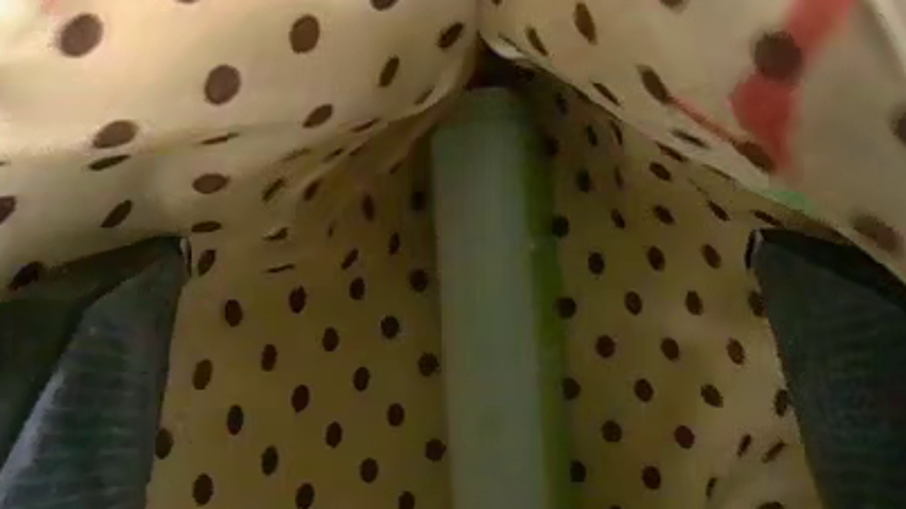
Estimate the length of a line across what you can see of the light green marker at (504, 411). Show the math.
Actual size ≈ 1.7 cm
Endpoints: (447, 414), (564, 408)
Apparent size = √((564 - 447)² + (414 - 408)²) = 117 px
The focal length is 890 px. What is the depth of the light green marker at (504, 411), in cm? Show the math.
Distance = focal length × actual size / apparent size = 890 × 1.7 / 117 = 12.9 cm
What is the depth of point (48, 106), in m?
0.07
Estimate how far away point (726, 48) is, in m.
0.06
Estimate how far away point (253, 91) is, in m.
0.08
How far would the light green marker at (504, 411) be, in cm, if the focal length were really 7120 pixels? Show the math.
Distance = focal length × actual size / apparent size = 7120 × 1.7 / 117 = 103.5 cm
